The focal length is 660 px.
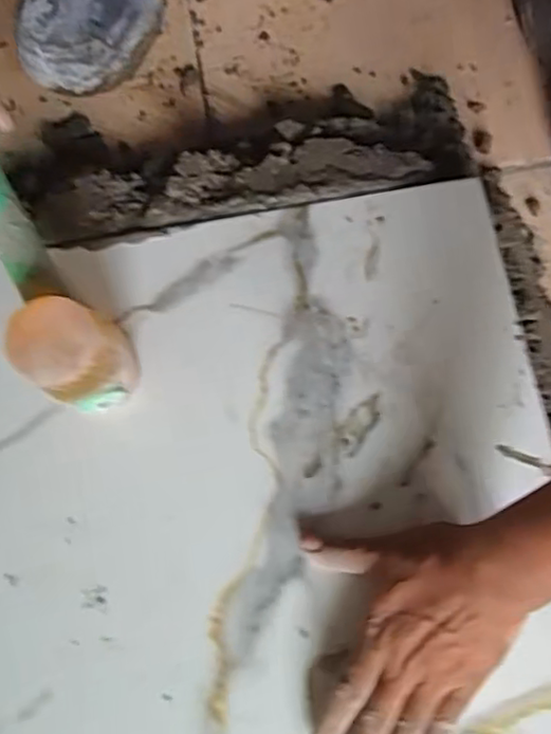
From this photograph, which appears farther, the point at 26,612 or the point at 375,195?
the point at 375,195

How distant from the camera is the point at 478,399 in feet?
1.426

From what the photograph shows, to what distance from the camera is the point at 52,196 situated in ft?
1.712

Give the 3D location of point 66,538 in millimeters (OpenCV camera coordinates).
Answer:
(-133, 114, 437)

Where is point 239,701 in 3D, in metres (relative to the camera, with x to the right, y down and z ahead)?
(-0.022, 0.207, 0.391)

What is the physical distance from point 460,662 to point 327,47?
0.527m

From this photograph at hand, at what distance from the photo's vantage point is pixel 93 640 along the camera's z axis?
41.3 centimetres

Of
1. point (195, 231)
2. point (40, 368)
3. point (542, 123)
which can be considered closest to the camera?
point (40, 368)

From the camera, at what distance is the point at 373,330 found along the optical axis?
464 millimetres

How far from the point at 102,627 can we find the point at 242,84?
462 millimetres

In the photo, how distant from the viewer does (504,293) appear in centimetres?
46.1

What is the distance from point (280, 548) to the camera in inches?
16.47

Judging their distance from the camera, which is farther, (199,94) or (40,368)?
(199,94)

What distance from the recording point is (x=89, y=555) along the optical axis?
431 millimetres

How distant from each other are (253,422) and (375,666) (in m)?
0.177

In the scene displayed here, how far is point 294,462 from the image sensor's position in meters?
0.437

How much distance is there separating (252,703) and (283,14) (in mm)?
575

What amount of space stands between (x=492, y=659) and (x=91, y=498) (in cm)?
27.2

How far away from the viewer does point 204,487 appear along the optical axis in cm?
43.7

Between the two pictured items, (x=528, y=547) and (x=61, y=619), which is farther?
(x=61, y=619)

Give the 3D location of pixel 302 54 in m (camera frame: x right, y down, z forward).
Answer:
(0.029, -0.270, 0.621)

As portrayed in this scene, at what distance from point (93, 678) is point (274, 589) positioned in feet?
0.404

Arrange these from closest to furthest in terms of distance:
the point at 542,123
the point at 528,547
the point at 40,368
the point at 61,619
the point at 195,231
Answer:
1. the point at 528,547
2. the point at 40,368
3. the point at 61,619
4. the point at 195,231
5. the point at 542,123
